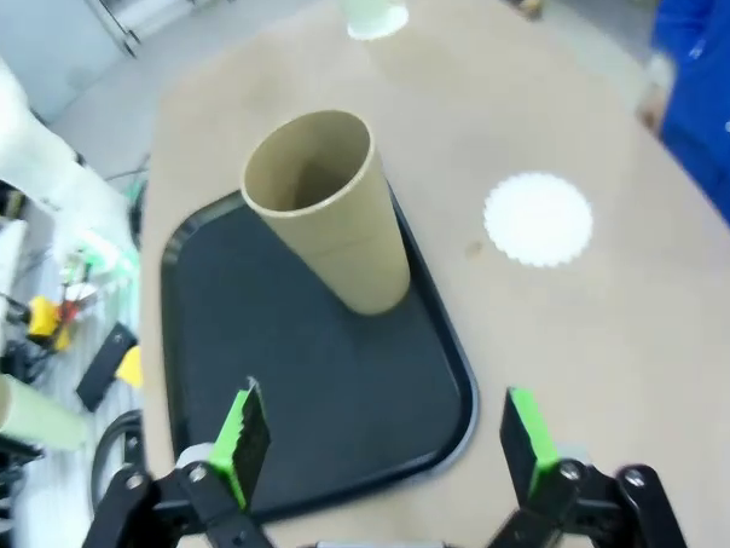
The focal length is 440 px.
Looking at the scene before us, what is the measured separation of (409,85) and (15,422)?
0.690 metres

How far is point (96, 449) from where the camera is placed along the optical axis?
52.5cm

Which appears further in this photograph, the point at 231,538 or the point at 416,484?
the point at 416,484

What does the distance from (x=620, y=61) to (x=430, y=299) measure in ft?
6.384

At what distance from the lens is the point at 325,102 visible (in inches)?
20.98

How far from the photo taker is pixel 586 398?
0.285m

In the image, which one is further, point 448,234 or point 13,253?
point 13,253

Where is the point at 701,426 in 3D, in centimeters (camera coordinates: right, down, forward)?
(25.0, 11.4, 24.4)

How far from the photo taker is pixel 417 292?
14.28 inches

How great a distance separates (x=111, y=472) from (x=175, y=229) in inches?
14.24

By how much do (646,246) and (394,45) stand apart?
424mm

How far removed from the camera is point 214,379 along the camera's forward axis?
37.6 cm

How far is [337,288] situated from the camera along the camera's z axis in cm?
32.5

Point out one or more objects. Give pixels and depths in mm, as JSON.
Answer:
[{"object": "tray cup", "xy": [331, 207], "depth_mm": 229}, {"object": "bare coaster", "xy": [538, 219], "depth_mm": 368}]

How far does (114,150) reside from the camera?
2394mm

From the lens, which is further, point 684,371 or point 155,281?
point 155,281

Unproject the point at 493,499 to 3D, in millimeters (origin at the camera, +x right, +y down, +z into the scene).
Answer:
(89, 157, 270)

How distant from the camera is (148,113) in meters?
2.477
